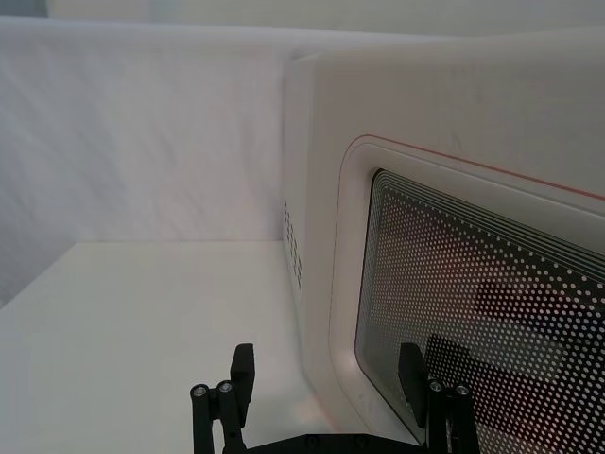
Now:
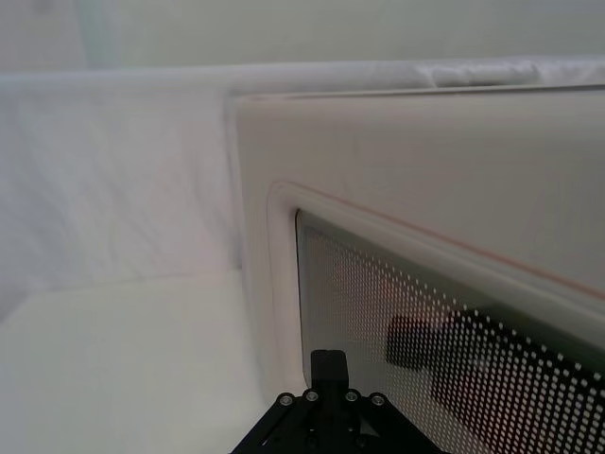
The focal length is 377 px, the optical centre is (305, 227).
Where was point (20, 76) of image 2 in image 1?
[87, 20]
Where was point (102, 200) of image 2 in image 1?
[152, 155]
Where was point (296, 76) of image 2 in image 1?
[361, 45]
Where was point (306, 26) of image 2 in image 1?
out of view
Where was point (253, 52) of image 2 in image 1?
[317, 18]
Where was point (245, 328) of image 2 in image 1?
[282, 299]
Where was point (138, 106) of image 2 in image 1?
[197, 62]
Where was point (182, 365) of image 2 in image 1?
[218, 327]
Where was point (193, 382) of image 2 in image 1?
[227, 345]
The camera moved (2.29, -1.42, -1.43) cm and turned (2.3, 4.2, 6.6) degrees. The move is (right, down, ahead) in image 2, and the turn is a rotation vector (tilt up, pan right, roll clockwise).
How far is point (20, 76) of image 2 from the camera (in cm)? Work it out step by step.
Same point in image 1: (87, 20)
Lens distortion: small
Corrected for the turn = (87, 20) rotated by (-2.3, -4.2, -6.6) degrees = (31, 58)
Parallax in y = 58 - 76 = -18 px
Pixels from centre = 58 - 227 = -169 px
Depth = (focal length · move down - pixels from centre · move ahead) / parallax = (377 · (-1.42) - (-169) · (-1.43)) / (-18) = (-535.34 - 241.67) / (-18) = -777.01 / (-18) = 43.2 cm
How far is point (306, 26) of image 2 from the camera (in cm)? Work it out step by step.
Same point in image 1: out of view, so can't triangulate
Estimated depth ≈ 59.2 cm
